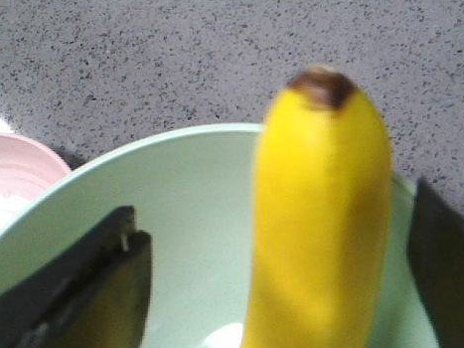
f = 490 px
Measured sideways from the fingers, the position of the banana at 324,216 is 1 centimeter to the right.
